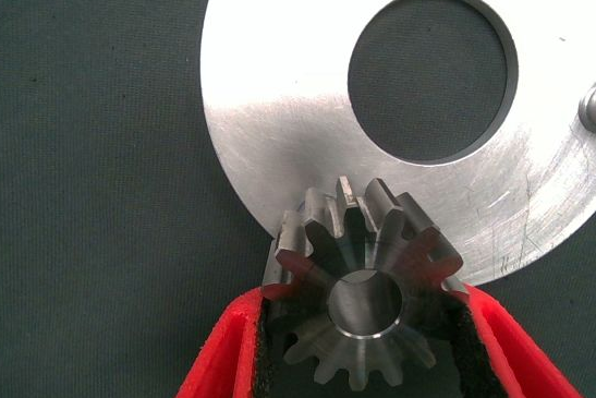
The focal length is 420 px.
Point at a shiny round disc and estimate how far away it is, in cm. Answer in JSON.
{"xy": [283, 105], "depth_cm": 11.8}
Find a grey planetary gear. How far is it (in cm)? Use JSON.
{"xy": [361, 289], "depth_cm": 9.3}
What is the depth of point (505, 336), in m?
0.077
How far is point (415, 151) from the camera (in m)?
0.129
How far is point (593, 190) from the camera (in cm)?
12.9
